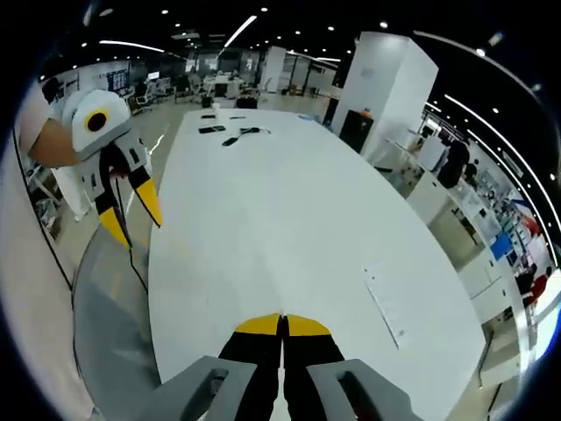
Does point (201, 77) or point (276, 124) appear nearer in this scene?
point (276, 124)

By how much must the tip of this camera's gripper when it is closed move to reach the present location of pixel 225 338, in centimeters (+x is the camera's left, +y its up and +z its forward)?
(12.9, -18.2, 20.0)

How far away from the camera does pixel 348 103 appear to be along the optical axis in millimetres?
2512

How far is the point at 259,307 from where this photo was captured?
15.43 inches

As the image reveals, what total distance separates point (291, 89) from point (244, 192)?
6.677 m

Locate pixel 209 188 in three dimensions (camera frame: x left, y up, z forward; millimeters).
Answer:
(256, 135, 621)

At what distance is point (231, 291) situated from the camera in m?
0.403

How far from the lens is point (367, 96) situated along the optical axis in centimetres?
212.8

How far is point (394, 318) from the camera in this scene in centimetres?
41.9

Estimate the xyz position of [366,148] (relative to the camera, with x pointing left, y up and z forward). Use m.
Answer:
(-1.314, 1.186, 2.460)

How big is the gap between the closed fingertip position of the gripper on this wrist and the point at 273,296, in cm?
31.2

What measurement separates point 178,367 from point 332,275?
0.452m

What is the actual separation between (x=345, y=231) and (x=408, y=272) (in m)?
0.294

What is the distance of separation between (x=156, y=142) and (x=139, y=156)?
3.422 meters

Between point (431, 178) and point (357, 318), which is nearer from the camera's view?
point (357, 318)

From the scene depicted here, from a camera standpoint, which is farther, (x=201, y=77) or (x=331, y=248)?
(x=201, y=77)

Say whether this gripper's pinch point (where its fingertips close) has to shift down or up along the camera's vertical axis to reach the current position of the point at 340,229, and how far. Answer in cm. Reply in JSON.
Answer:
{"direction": "up", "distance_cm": 4.3}

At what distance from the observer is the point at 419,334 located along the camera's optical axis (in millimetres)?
385

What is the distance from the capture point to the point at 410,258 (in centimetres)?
59.7

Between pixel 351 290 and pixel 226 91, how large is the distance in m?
5.726

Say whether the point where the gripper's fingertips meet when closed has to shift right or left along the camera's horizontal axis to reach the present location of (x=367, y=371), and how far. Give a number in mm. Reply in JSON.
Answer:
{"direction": "right", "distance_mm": 20}

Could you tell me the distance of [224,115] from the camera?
4.020 feet

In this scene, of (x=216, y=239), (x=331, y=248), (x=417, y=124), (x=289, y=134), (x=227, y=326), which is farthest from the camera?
(x=417, y=124)

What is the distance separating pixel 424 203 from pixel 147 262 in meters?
2.626

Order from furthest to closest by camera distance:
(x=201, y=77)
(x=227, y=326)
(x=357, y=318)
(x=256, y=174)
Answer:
(x=201, y=77) > (x=256, y=174) > (x=357, y=318) > (x=227, y=326)

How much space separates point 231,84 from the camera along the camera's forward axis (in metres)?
3.968

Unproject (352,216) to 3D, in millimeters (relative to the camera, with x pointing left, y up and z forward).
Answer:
(-276, 37, 679)
